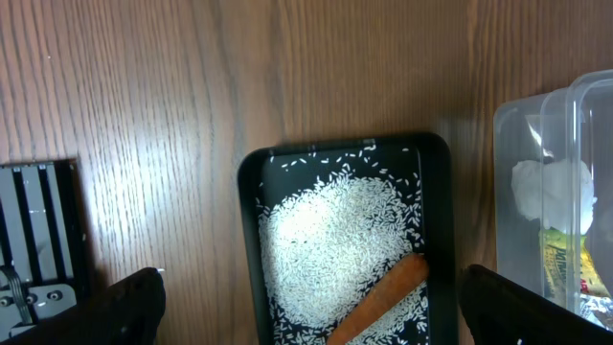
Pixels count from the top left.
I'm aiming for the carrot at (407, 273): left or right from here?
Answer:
right
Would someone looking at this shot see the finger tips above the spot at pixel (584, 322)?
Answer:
yes
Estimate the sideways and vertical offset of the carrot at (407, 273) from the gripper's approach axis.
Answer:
9.6cm to the right; 14.7cm down
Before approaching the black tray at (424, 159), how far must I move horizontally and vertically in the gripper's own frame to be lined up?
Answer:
11.5cm to the right; 5.1cm down
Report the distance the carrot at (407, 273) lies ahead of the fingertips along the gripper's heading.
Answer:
15.7cm
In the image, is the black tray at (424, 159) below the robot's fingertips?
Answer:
no
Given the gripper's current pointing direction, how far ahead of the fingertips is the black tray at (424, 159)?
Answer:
21.2cm
